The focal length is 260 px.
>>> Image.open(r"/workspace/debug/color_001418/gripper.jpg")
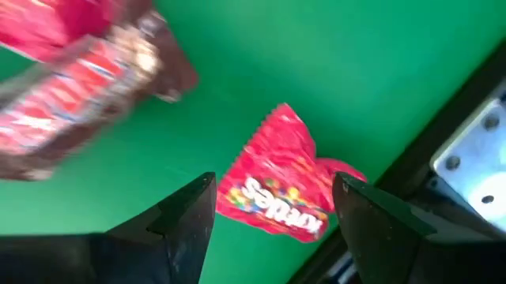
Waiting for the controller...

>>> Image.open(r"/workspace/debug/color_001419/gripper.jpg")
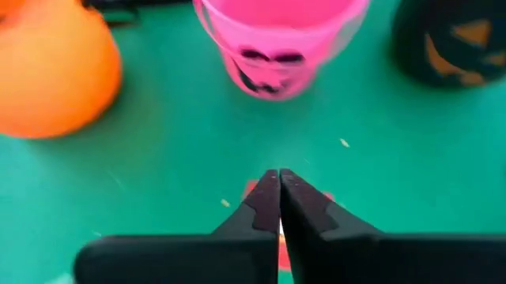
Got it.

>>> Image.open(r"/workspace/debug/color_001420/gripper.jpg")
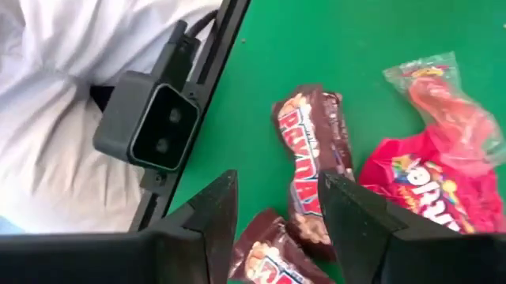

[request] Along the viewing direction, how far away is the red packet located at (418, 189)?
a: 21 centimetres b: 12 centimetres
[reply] b
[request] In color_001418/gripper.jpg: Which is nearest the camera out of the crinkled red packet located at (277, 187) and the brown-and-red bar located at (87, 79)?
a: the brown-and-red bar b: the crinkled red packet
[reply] a
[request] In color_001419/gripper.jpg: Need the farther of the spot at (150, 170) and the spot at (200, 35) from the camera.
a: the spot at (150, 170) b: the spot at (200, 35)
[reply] b
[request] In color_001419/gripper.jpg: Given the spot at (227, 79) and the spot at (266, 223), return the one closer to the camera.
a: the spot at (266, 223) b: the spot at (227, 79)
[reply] a
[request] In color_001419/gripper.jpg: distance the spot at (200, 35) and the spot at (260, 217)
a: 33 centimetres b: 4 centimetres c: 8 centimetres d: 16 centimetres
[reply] a
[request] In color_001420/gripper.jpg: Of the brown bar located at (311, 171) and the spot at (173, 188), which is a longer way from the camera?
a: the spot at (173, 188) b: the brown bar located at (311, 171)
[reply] a
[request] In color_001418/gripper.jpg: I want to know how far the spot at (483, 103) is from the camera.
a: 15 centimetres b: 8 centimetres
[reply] a
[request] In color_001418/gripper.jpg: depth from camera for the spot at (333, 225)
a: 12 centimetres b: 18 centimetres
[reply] b
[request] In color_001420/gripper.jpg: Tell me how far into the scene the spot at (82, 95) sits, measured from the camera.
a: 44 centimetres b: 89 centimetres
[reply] a
